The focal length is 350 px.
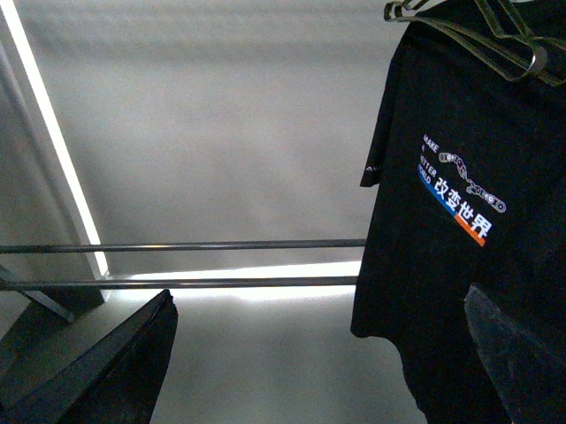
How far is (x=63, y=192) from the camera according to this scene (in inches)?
59.77

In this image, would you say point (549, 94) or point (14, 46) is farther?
point (14, 46)

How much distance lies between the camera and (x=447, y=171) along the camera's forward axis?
0.564 metres

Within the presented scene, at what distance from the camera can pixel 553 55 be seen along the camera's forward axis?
311 mm

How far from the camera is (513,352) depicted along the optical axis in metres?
0.081

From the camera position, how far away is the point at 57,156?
1467mm

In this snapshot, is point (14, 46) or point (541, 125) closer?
point (541, 125)

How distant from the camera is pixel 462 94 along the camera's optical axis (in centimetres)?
49.8

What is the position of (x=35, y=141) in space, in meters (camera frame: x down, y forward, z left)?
(-0.297, 1.386, 0.984)

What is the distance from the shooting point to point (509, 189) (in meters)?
0.432

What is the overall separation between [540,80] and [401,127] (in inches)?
12.83

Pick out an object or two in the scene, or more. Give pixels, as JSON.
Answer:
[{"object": "black T-shirt", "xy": [442, 265]}, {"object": "thin hanger", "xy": [498, 33]}]

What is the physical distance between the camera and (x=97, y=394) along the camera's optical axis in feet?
0.214

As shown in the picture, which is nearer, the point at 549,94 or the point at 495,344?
the point at 495,344

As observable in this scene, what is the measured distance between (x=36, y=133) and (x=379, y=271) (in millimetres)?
1394

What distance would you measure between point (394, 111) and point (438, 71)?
0.115 metres

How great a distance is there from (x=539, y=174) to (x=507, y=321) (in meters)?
0.371

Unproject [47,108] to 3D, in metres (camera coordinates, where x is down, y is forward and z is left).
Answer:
(-0.434, 1.397, 0.946)
